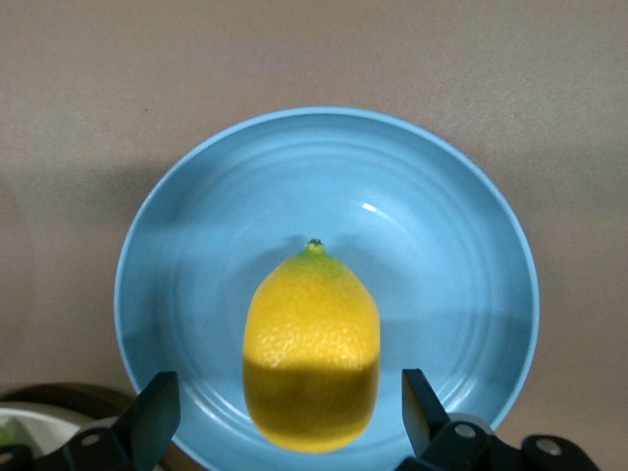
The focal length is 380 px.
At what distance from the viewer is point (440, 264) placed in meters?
0.19

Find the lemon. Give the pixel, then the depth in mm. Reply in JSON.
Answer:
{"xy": [311, 347], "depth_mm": 143}

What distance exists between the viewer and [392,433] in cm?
20.3

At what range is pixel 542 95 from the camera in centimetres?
17.9

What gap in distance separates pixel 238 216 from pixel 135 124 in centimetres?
7.0

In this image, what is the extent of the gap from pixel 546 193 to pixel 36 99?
10.23 inches

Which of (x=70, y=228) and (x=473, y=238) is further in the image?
(x=70, y=228)

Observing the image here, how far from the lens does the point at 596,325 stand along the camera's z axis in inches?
7.86

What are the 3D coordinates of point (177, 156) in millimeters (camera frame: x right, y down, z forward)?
(-71, -41, 192)

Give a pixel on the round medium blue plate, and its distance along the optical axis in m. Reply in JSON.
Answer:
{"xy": [442, 246], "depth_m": 0.186}

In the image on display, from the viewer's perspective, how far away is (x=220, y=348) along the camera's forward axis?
0.664 feet

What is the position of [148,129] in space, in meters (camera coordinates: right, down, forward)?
(-0.084, -0.054, 0.190)

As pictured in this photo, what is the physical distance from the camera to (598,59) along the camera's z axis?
0.17 m

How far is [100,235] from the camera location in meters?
0.20

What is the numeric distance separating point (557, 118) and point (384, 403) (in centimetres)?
16.8

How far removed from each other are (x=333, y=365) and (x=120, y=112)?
0.16m

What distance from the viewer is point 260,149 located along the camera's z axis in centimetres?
17.5

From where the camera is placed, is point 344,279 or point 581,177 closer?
point 344,279
